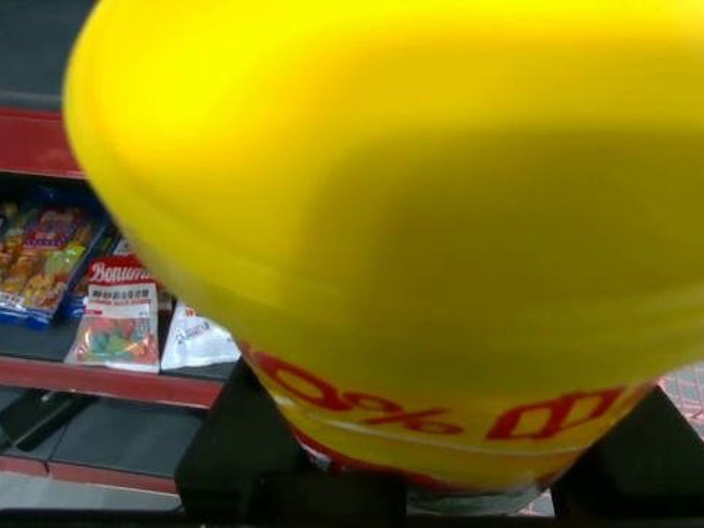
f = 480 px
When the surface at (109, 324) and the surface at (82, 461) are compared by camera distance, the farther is the surface at (82, 461).
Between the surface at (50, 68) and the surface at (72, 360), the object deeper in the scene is the surface at (72, 360).
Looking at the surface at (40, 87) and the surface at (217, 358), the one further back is the surface at (217, 358).
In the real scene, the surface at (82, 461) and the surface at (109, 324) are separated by 48.0cm, point to point.
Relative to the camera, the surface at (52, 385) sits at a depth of 69.3cm.
